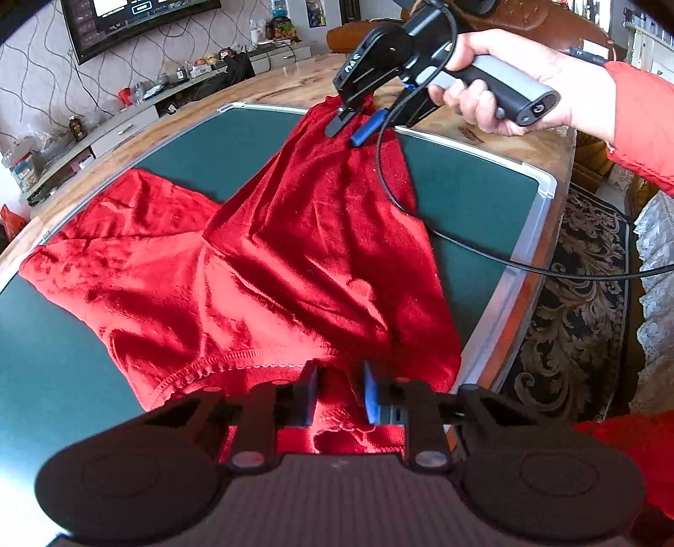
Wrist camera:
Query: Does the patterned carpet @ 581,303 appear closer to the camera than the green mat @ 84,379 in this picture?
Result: No.
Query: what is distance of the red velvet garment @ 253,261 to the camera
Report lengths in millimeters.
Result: 216 mm.
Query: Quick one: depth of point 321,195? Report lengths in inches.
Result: 10.4 in.
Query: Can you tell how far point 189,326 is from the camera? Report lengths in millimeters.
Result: 202 mm.
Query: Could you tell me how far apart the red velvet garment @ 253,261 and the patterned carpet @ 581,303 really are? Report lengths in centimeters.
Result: 91.9 cm.
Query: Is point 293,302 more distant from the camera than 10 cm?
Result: Yes.
